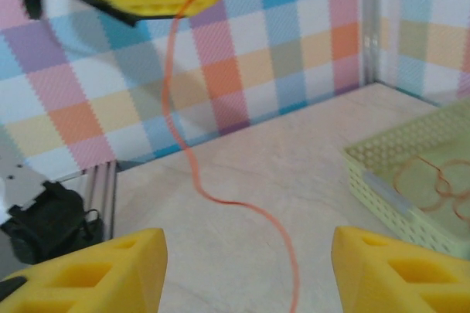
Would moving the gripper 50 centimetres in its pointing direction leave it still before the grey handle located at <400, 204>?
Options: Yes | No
No
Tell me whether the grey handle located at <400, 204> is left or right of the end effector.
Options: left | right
right
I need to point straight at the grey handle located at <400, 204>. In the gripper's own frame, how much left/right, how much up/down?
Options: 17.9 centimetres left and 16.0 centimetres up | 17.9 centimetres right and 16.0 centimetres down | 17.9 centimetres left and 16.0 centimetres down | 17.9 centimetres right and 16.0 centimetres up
17.9 centimetres right and 16.0 centimetres down
